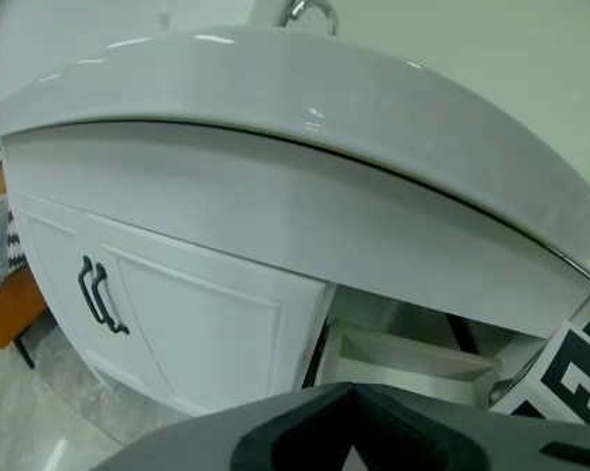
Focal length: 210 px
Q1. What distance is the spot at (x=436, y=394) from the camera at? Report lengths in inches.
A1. The spot at (x=436, y=394) sits about 7.5 in away.

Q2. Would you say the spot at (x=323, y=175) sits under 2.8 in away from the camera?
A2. Nope.

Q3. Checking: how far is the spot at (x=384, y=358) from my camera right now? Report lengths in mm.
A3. Looks like 218 mm.

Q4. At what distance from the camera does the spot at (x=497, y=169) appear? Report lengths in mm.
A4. 72 mm, roughly.

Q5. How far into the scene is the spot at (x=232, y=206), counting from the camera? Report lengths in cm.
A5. I'd say 15.7 cm.

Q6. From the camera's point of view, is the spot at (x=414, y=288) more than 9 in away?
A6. Nope.

